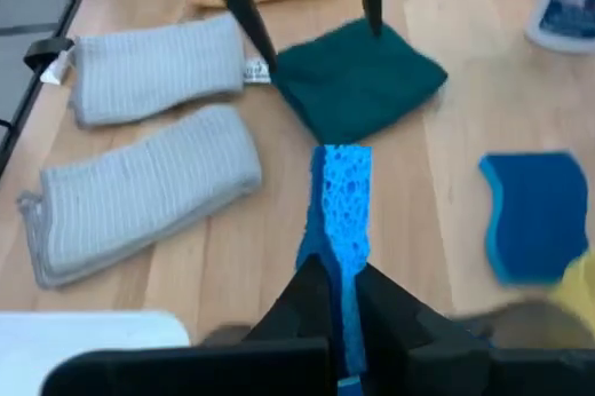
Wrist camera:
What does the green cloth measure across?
4.9 inches
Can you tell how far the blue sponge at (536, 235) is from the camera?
10.2 inches
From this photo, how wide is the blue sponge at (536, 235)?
2.5 inches
